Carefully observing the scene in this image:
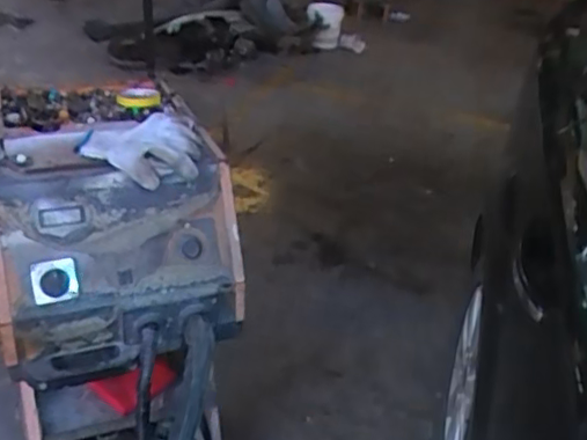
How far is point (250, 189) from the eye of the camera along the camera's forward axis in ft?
9.125

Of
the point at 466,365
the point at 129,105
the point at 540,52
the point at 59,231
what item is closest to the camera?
the point at 59,231

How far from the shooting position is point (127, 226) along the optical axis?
1.041 m

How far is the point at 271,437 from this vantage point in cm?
166.3

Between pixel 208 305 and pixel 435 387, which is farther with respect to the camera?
pixel 435 387

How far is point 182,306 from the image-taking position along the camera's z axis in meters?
1.067

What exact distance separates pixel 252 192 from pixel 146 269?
170.7cm

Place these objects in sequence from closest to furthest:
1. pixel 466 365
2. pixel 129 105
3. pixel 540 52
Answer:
pixel 129 105 → pixel 466 365 → pixel 540 52

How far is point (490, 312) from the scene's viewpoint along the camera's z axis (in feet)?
4.896

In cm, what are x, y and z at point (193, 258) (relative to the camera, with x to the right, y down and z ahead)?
(-15.8, 6.2, 107.1)

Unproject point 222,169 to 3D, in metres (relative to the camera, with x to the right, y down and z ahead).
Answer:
(-0.114, -0.082, 1.090)

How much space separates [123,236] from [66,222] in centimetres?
8.5

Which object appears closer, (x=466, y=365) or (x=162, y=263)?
(x=162, y=263)

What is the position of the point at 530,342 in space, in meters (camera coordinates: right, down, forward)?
(0.502, 0.258, 1.403)

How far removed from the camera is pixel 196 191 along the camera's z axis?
1078 millimetres

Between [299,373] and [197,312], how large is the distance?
3.076ft

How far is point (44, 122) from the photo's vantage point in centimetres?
110.0

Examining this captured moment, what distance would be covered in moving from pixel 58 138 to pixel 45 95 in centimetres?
19.6

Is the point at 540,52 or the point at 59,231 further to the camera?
the point at 540,52

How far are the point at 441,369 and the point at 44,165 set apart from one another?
4.285ft

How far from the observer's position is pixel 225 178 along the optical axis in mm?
1089

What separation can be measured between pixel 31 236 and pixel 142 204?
0.546 feet

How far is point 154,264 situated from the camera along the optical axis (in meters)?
1.055
